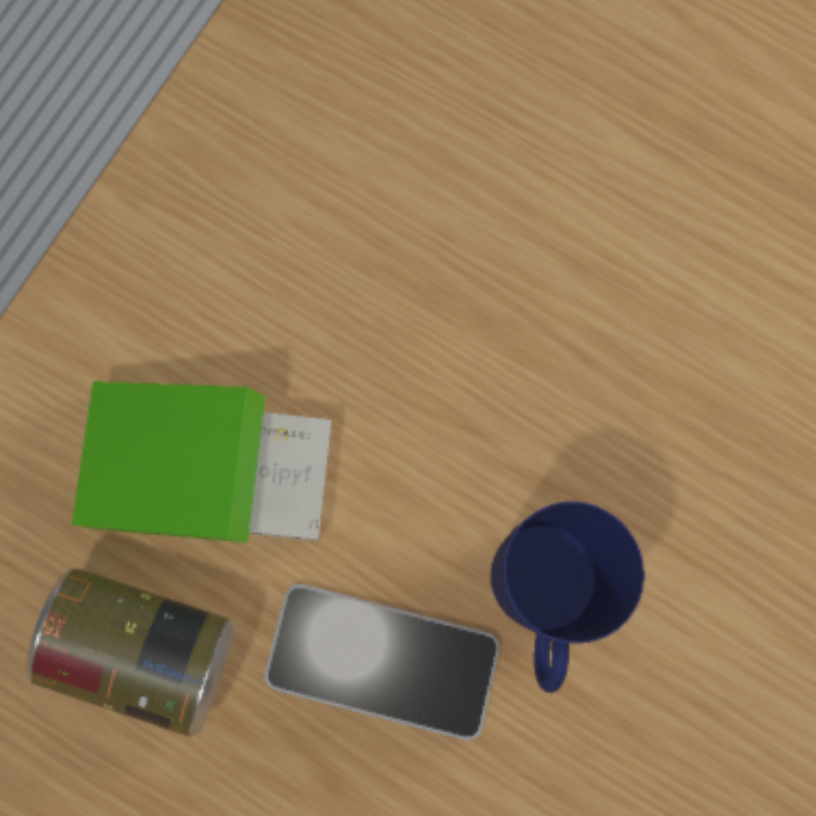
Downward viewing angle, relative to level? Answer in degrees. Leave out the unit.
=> 80
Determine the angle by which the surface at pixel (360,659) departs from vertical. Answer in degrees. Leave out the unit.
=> 90
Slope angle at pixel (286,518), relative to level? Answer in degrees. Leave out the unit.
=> 0
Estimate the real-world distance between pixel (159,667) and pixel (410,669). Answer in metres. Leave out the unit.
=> 0.165
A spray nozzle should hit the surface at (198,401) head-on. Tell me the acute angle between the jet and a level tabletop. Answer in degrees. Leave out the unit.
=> 68
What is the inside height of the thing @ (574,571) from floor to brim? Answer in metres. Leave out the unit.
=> 0.099
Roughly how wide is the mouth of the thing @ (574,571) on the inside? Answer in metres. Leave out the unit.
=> 0.078
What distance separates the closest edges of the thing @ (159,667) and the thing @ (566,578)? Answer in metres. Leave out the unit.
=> 0.163
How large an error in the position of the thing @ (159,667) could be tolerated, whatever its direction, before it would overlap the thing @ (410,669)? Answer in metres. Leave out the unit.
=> 0.025
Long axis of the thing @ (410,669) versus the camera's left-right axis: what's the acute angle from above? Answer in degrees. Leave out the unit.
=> 14
